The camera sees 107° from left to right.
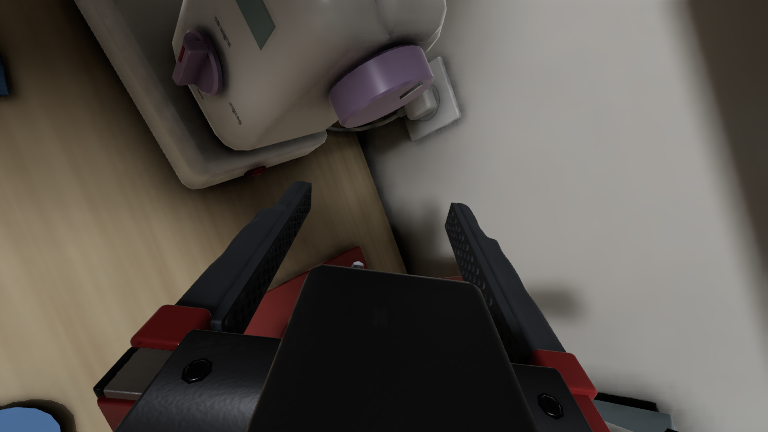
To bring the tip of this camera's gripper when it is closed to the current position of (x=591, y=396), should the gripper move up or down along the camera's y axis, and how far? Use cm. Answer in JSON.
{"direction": "down", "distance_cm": 5.1}

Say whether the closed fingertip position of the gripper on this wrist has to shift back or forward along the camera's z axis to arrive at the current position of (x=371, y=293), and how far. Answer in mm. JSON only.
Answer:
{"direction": "back", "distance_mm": 123}

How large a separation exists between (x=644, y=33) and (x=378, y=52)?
25.0 centimetres

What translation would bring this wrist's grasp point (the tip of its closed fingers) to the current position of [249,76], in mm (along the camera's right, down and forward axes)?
(-89, -88, 24)

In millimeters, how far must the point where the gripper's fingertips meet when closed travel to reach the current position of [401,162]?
308

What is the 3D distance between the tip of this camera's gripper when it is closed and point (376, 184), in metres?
0.35

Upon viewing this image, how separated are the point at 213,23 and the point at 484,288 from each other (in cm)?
23.5

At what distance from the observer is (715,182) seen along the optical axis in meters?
0.25

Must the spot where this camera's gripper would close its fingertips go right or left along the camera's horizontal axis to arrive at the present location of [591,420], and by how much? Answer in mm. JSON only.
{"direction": "right", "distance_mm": 50}

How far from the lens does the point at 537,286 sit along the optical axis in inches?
14.89

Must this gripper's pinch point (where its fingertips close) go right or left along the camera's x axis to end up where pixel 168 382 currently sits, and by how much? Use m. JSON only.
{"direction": "left", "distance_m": 0.035}

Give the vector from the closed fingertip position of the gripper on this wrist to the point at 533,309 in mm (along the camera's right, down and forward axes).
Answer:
(52, 37, -74)

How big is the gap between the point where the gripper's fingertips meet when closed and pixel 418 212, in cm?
30.8

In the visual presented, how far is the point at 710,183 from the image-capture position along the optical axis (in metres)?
0.25

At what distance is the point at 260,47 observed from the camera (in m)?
0.17

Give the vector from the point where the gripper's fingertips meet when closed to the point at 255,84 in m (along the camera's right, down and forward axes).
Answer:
(-0.086, -0.084, 0.027)

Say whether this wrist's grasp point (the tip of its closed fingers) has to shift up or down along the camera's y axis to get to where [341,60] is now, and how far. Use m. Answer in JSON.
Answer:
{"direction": "up", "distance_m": 0.088}

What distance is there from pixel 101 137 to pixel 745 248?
23.09 inches

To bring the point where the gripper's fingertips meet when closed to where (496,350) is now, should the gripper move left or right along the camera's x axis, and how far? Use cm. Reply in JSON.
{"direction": "right", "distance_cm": 1.7}

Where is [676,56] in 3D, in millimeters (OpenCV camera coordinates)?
(251, -137, 245)
